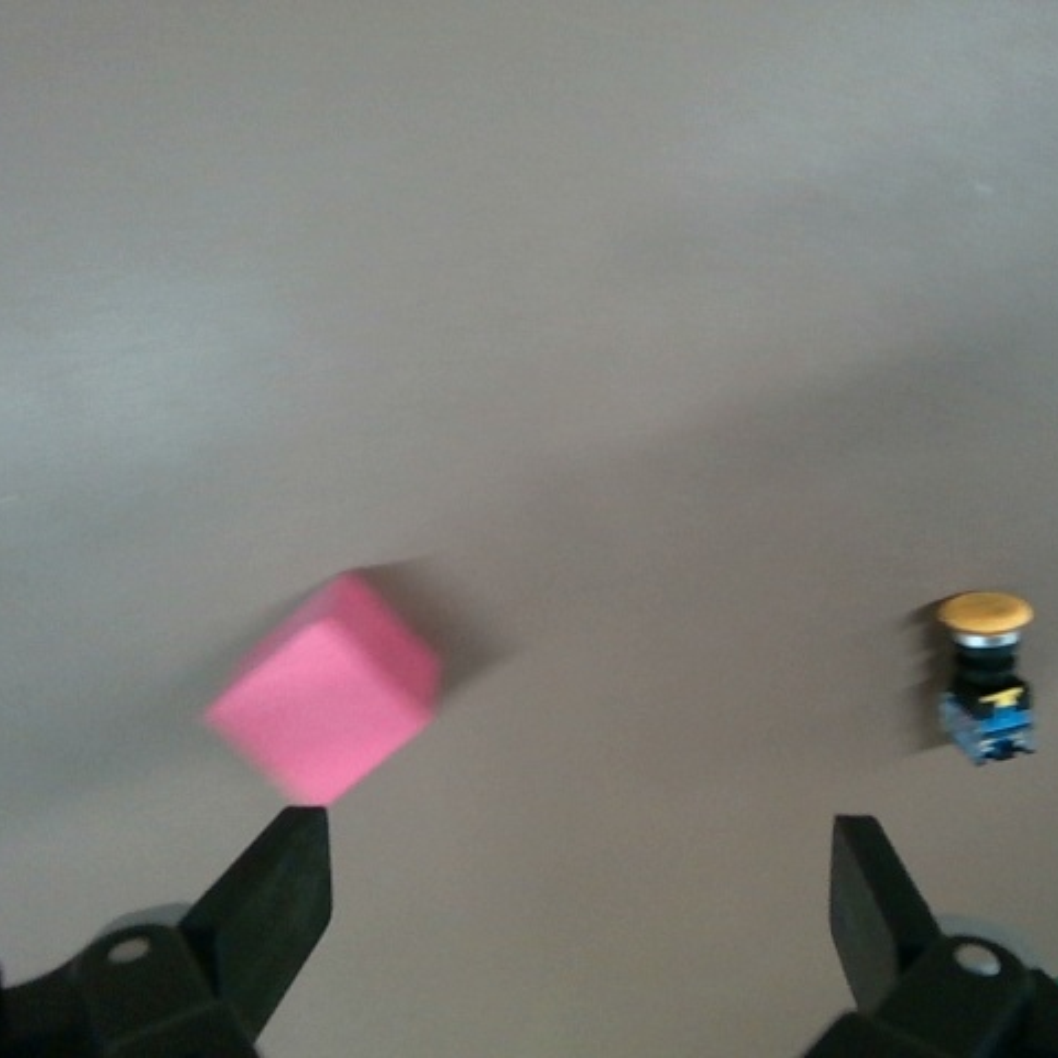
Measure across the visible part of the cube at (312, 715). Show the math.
Actual span ≈ 7.9 cm
Edges: (258, 769), (403, 625)
Span in pixels = sqrt((403 - 258)^2 + (769 - 625)^2) = 204 px
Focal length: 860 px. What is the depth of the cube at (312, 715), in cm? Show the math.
Depth = focal length * actual span / span in pixels = 860 * 7.9 / 204 = 33.3 cm
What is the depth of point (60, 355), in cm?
33.1
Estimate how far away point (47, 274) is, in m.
0.323
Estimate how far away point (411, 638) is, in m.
0.375
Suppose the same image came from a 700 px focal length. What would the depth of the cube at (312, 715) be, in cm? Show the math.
Depth = focal length * actual span / span in pixels = 700 * 7.9 / 204 = 27.1 cm
